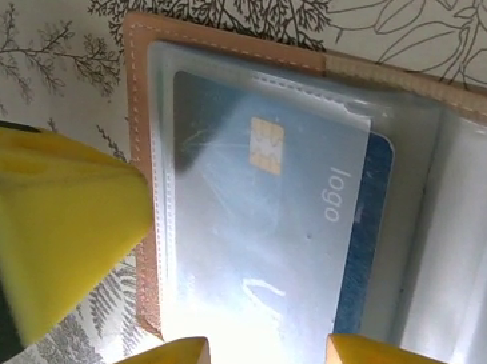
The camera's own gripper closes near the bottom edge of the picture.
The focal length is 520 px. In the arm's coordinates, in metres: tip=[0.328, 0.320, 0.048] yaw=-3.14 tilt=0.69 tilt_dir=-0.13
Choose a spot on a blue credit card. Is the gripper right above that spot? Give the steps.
Blue credit card: at (274, 216)
Going straight down, the gripper lands at: (345, 293)
Error right in the picture ~ -0.019 m
Error up in the picture ~ 0.013 m
Picture right, in the arm's axes = (cos(yaw), sin(yaw)) = (cos(-3.14), sin(-3.14)) = (-1.000, -0.002)
Picture up, in the arm's axes = (-sin(yaw), cos(yaw)) = (0.002, -1.000)
Move = error right * picture right + error up * picture up = -0.019 * (-1.000, -0.002) + 0.013 * (0.002, -1.000) = (0.019, -0.013) m
Goal = tip + move = (0.328, 0.320) + (0.019, -0.013) = (0.347, 0.307) m
Length of the move = sqrt(0.019**2 + (-0.013)**2) = 0.023 m
Lined up (within 0.02 m)? 0.023 >= 0.02, so no
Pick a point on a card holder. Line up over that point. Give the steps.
Card holder: at (142, 96)
Going straight down, the gripper lands at: (345, 293)
Error right in the picture ~ -0.070 m
Error up in the picture ~ 0.033 m
Picture right, in the arm's axes = (cos(yaw), sin(yaw)) = (cos(-3.14), sin(-3.14)) = (-1.000, -0.002)
Picture up, in the arm's axes = (-sin(yaw), cos(yaw)) = (0.002, -1.000)
Move = error right * picture right + error up * picture up = -0.070 * (-1.000, -0.002) + 0.033 * (0.002, -1.000) = (0.070, -0.033) m
Goal = tip + move = (0.328, 0.320) + (0.070, -0.033) = (0.398, 0.287) m
Length of the move = sqrt(0.070**2 + (-0.033)**2) = 0.077 m
Lined up before the move (within 0.02 m)? 0.077 >= 0.02, so no
